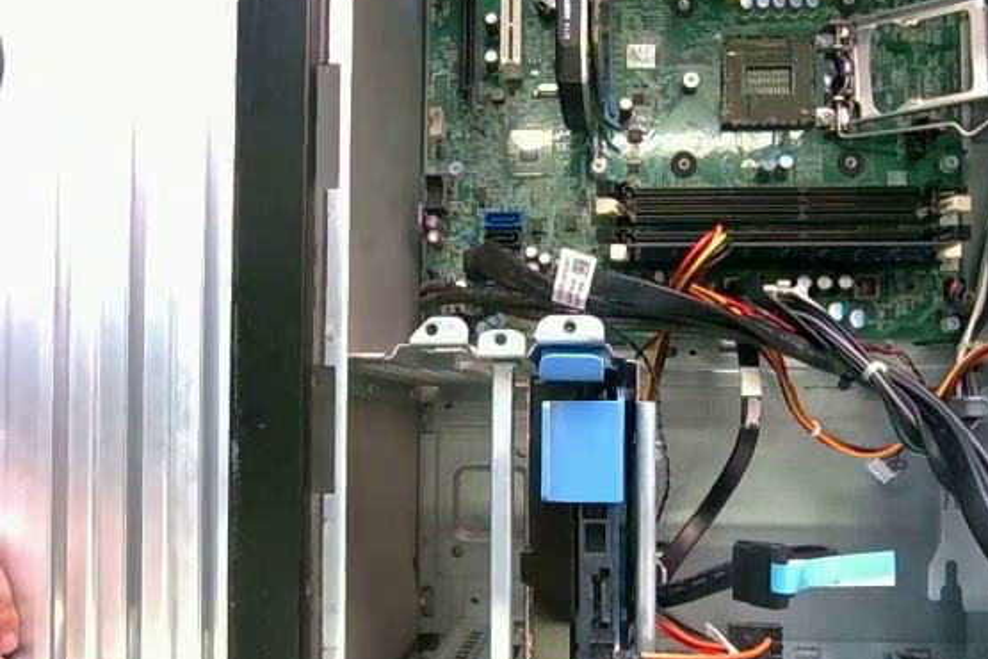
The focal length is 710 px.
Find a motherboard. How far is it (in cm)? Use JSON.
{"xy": [615, 114], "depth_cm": 31.9}
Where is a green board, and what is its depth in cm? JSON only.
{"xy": [508, 152], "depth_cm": 32.6}
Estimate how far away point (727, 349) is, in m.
0.325
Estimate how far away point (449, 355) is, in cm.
20.0
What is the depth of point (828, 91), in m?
0.317
